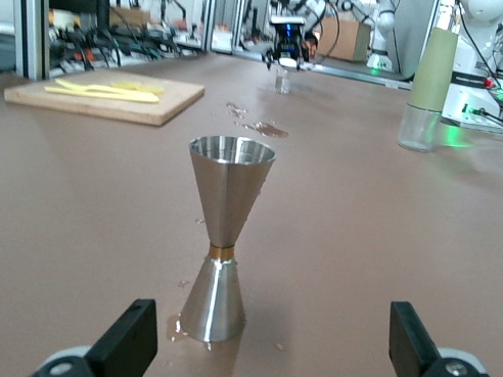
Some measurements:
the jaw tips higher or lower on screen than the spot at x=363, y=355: Higher.
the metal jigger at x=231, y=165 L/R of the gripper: Left.
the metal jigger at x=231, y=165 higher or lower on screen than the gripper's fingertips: Higher.
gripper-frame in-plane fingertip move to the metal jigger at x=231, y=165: Left by 2.3 centimeters, then up by 5.6 centimeters.
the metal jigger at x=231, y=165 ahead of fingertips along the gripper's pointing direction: 3.4 centimeters.
